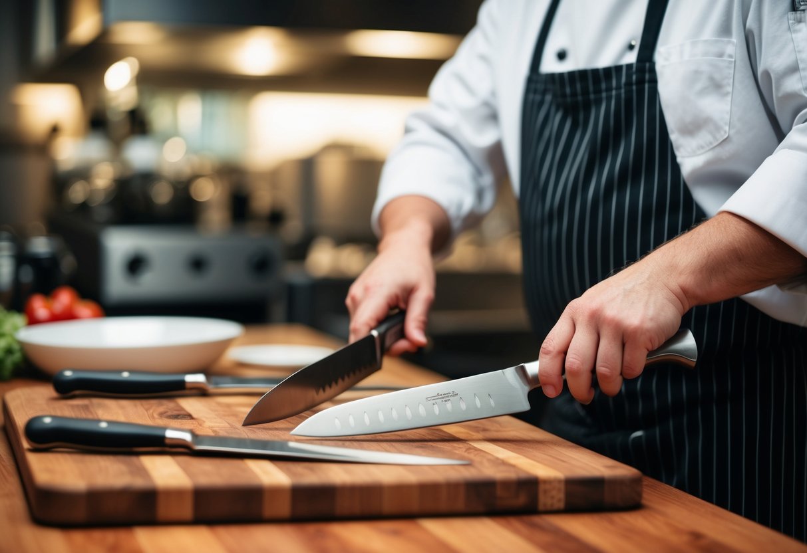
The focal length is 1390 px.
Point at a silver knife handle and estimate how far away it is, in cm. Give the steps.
Pixel: (661, 354)
Endpoints: (523, 375), (696, 345)
Size in the image = √((696 − 523)² + (375 − 345)²) = 176 px
Actual size ≈ 13.3 cm
Depth = focal length × actual size ÷ size in the image = 1390 × 13.3 ÷ 176 = 105.0 cm
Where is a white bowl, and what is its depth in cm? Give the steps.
Pixel: (128, 343)
Endpoints: (23, 345), (243, 331)
Size in the image = √((243 − 23)² + (345 − 331)²) = 220 px
Actual size ≈ 21.7 cm
Depth = focal length × actual size ÷ size in the image = 1390 × 21.7 ÷ 220 = 137.1 cm
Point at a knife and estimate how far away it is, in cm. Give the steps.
Pixel: (196, 444)
Endpoints: (25, 428), (467, 463)
Size in the image = √((467 − 25)² + (463 − 428)²) = 443 px
Actual size ≈ 31.6 cm
Depth = focal length × actual size ÷ size in the image = 1390 × 31.6 ÷ 443 = 99.2 cm
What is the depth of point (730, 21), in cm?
117.9
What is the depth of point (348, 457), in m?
1.000
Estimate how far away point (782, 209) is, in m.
1.056
